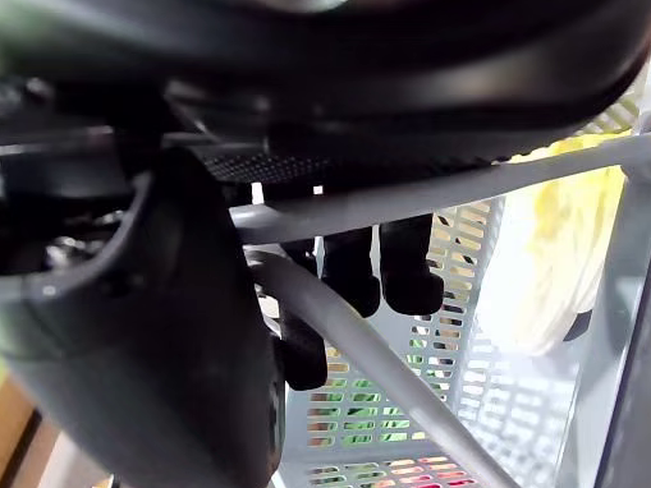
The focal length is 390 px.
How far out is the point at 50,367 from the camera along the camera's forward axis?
47mm

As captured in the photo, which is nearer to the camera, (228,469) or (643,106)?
(228,469)

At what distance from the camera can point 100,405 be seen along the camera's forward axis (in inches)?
2.01

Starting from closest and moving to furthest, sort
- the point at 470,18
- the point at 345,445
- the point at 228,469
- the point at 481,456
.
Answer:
the point at 470,18 → the point at 228,469 → the point at 481,456 → the point at 345,445

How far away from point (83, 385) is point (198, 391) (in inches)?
0.53

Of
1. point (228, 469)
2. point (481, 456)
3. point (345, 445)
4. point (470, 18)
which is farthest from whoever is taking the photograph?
point (345, 445)

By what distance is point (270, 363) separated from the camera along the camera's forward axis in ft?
0.24

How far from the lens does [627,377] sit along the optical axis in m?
0.12

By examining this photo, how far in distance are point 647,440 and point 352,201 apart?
0.502ft

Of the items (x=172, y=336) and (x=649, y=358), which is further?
(x=649, y=358)

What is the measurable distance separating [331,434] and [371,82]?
0.959 ft

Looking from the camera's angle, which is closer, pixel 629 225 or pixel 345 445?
pixel 629 225

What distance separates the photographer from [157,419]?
0.176 ft

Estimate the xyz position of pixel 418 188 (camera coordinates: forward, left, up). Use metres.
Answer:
(0.079, -0.020, 0.012)

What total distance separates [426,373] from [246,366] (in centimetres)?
28.6

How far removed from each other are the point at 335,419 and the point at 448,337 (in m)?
0.11

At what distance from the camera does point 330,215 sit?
80mm

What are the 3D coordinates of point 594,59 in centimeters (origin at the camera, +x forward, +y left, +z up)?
(4.9, -3.6, 2.5)

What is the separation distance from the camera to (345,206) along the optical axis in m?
0.08

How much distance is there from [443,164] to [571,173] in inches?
2.14

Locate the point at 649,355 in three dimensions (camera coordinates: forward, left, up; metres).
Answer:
(0.124, -0.111, -0.038)

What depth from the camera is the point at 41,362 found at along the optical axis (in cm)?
4.7

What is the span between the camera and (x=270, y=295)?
0.264ft
